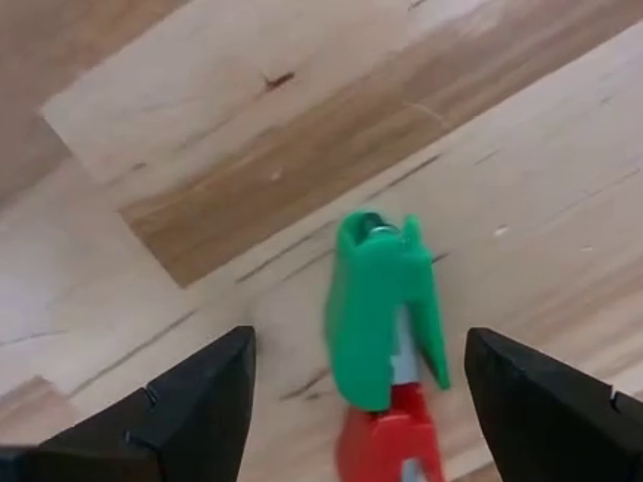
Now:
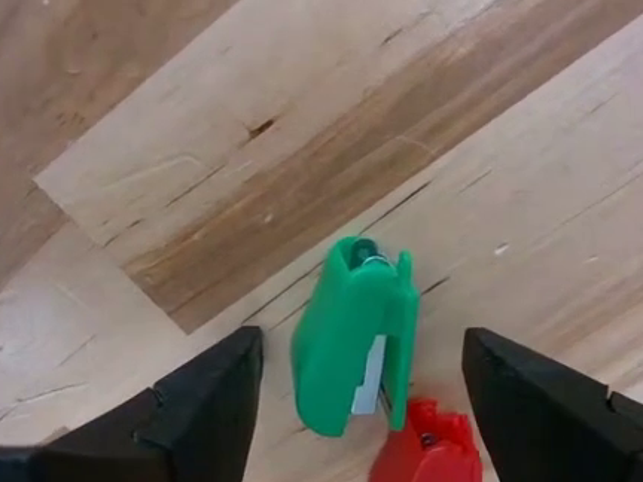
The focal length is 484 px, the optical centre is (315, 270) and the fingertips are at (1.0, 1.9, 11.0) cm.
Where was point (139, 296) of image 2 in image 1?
[134, 244]
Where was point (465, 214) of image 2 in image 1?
[471, 191]
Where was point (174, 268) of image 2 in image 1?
[174, 218]
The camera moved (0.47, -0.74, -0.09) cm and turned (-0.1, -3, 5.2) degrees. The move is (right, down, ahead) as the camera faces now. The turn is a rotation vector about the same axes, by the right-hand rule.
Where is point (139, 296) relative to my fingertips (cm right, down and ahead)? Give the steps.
Same point in image 1: (134, 244)
Lens distortion: small
Corrected for the turn = (134, 244) rotated by (0.1, 3, -5.2) degrees = (161, 259)
Shift in y = 259 - 296 = -37 px
Pixels from centre = 259 - 270 = -11 px
Depth = (focal length × move down - pixels from centre × move ahead) / shift = (484 × (-0.74) - (-11) × (-0.09)) / (-37) = (-358.16 - 0.99) / (-37) = -359.15 / (-37) = 9.7 cm
Right of the camera = (x - centre x) × depth / focal length = (139 - 315) × 9.7 / 484 = -3.5 cm
Down from the camera = (y - centre y) × depth / focal length = (296 - 270) × 9.7 / 484 = 0.5 cm
From the fingertips = (right, down, depth) - fingertips = (-3.5, 0.5, 9.7) - (1.0, 1.9, 11.0) = (-4.5, -1.4, -1.3) cm
Would closing now pinch that exact spot? maybe
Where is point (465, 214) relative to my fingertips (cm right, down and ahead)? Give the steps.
Same point in image 1: (471, 191)
Lens distortion: small
Corrected for the turn = (471, 191) rotated by (0.1, 3, -5.2) degrees = (491, 173)
Shift in y = 173 - 214 = -41 px
Pixels from centre = 173 - 270 = -97 px
Depth = (focal length × move down - pixels from centre × move ahead) / shift = (484 × (-0.74) - (-97) × (-0.09)) / (-41) = (-358.16 - 8.73) / (-41) = -366.89 / (-41) = 8.9 cm
Right of the camera = (x - centre x) × depth / focal length = (465 - 315) × 8.9 / 484 = 2.8 cm
Down from the camera = (y - centre y) × depth / focal length = (214 - 270) × 8.9 / 484 = -1.0 cm
From the fingertips = (right, down, depth) - fingertips = (2.8, -1.0, 8.9) - (1.0, 1.9, 11.0) = (1.8, -2.9, -2.1) cm
Would closing now pinch that exact spot? no
